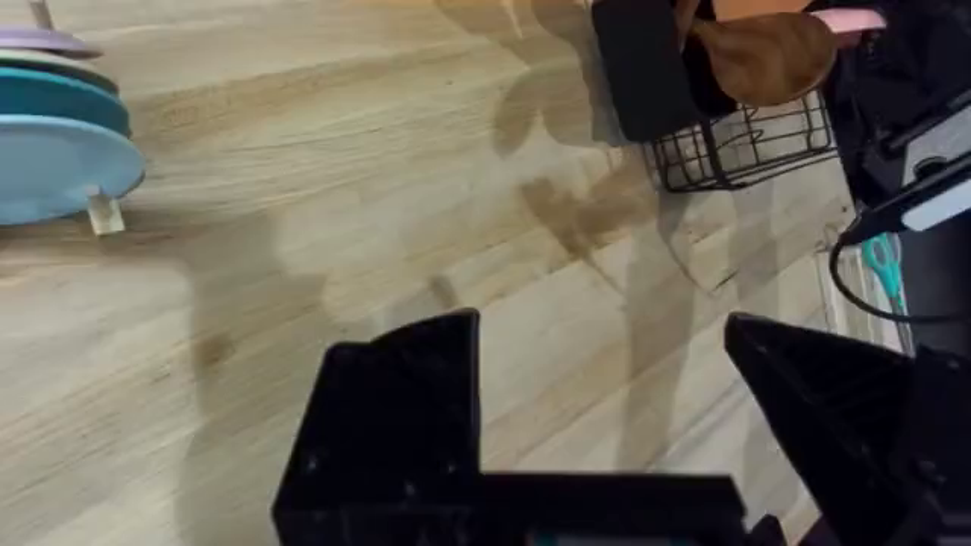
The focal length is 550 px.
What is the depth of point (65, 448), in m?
0.33
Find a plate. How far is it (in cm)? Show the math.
Location: (38, 93)
Endpoints: (62, 116), (69, 78)
Size in pixels = √((69 − 62)² + (116 − 78)²) = 39 px
Physical size ≈ 1.8 cm
Depth = focal length × physical size / size in pixels = 550 × 1.8 / 39 = 25.4 cm
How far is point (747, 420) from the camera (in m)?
0.66
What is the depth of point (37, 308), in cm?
32.4
